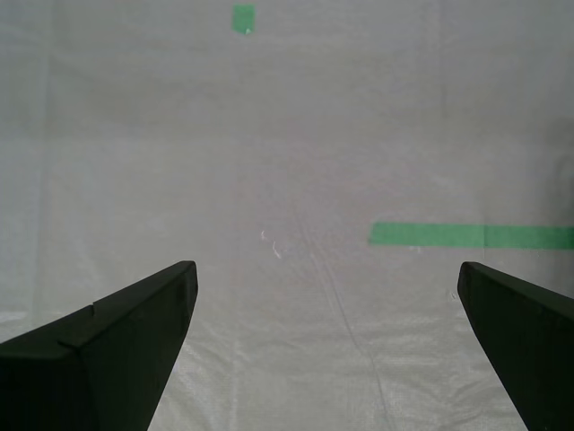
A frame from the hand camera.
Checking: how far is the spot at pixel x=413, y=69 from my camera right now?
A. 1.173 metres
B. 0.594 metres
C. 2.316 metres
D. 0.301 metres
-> D
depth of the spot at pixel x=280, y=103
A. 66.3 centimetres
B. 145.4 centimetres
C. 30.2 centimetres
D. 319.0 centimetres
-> C
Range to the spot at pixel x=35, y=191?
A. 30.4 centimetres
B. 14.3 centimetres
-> A
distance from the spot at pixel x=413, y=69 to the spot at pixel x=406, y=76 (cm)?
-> 0.9 centimetres
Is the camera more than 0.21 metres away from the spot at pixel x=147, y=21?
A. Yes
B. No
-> A
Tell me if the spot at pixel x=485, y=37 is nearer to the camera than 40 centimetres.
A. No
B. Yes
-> B
